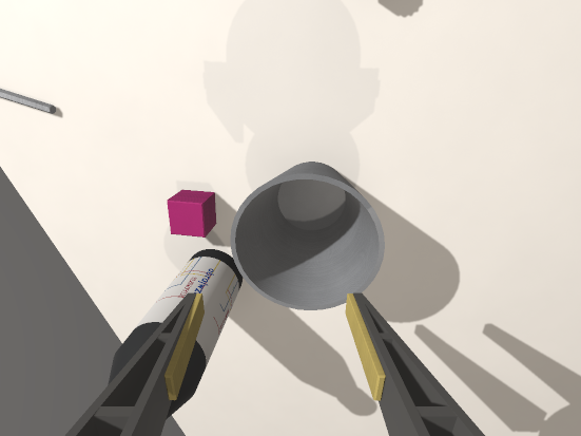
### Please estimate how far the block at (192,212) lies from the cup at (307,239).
The cup at (307,239) lies at a distance from the block at (192,212) of about 97 mm.

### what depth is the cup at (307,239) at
From where the picture was taken, the cup at (307,239) is about 254 mm away.

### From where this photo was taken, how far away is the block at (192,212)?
The z-distance from the camera to the block at (192,212) is 241 mm.

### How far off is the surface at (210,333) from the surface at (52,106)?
The real-world distance between the surface at (52,106) and the surface at (210,333) is approximately 229 mm.

